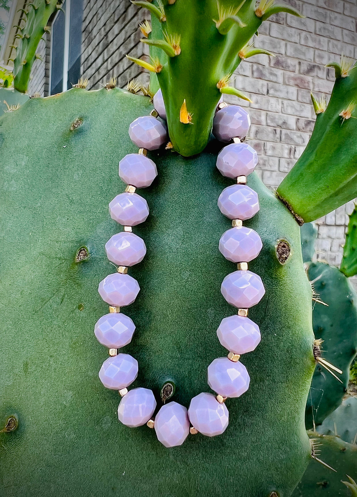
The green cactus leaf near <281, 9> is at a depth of 10.0cm.
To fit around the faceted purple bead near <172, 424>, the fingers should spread 0.8cm.
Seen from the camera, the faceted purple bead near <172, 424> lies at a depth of 11.1cm.
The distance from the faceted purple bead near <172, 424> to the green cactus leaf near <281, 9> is 9.3cm.
